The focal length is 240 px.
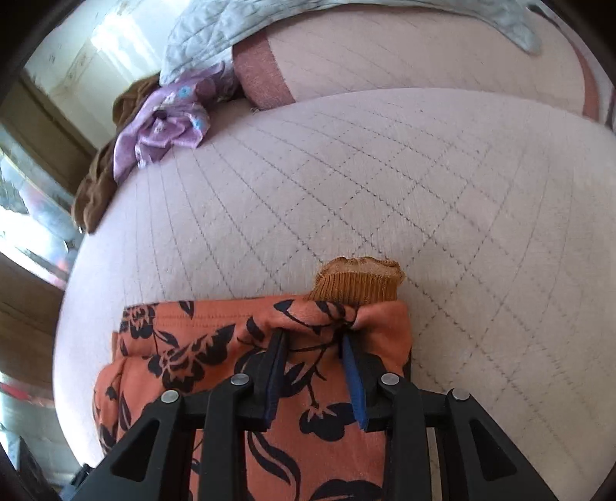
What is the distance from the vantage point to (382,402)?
65 mm

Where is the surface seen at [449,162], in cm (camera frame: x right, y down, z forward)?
(12.5, -9.9, 17.2)

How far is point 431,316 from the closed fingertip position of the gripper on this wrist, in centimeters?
7.3

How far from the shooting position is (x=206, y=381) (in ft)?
0.344

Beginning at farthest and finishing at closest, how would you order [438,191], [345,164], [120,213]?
1. [120,213]
2. [345,164]
3. [438,191]

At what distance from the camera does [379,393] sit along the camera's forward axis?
69 mm

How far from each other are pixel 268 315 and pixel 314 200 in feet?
0.400

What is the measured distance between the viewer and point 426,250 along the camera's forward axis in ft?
0.488

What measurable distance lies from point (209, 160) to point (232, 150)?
3.8cm

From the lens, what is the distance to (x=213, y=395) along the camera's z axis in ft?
0.207

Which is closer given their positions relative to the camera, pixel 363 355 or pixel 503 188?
pixel 363 355

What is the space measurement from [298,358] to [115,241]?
0.398 metres

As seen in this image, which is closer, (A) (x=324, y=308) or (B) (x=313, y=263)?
(A) (x=324, y=308)

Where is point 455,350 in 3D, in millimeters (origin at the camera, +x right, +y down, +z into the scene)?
(87, 48, 118)

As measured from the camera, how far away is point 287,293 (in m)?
0.165

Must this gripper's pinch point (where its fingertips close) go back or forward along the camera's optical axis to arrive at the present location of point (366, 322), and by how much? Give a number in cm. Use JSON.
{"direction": "back", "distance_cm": 3.3}

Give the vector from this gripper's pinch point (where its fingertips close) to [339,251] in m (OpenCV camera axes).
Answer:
(0.018, -0.050, 0.038)

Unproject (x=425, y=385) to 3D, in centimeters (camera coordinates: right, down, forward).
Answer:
(6.6, 6.8, 11.5)

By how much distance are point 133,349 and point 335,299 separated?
150 millimetres

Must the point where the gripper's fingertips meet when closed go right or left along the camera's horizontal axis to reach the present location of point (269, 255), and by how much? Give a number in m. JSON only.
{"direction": "left", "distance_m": 0.034}

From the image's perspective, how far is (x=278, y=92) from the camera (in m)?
0.324

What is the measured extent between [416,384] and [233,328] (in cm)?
10.7

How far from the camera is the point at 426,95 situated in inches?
9.50

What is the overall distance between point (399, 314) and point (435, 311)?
52 millimetres

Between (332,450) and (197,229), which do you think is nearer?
(332,450)

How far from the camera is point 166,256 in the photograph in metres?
0.225

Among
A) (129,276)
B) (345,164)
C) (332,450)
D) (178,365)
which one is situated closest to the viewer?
(332,450)
